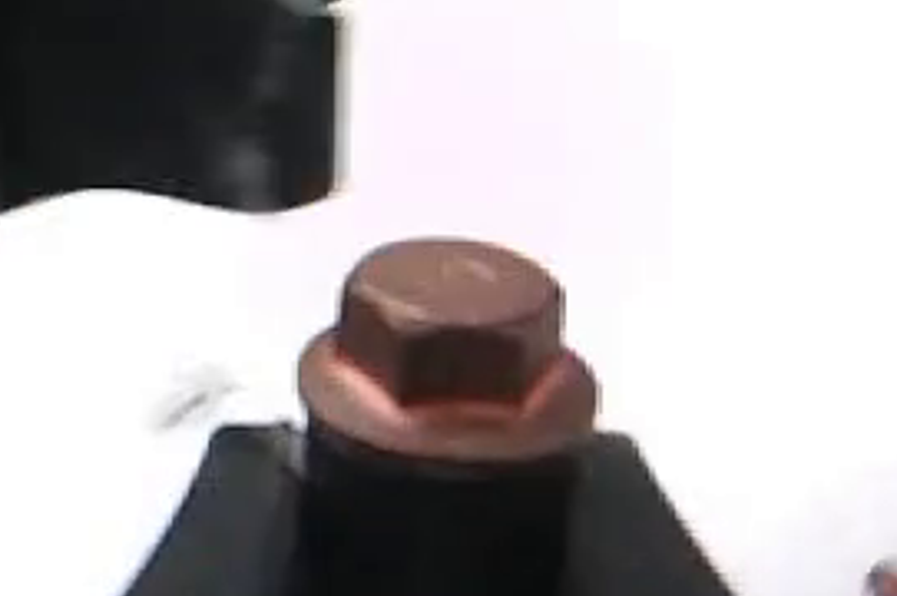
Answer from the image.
Width of the copper-coloured bolt seen at <448, 365> please. In mm, please.
18
Give me the depth of the copper-coloured bolt seen at <448, 365>. In mm, please.
101
